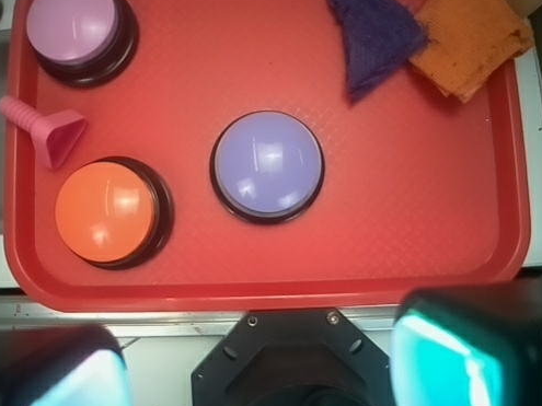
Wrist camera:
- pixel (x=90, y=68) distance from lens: 0.266 m
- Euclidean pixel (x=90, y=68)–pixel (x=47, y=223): 0.123 m
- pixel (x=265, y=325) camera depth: 0.254 m
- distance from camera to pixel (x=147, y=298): 0.260 m
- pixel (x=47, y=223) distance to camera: 0.271 m
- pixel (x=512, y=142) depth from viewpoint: 0.277 m
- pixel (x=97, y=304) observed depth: 0.258 m
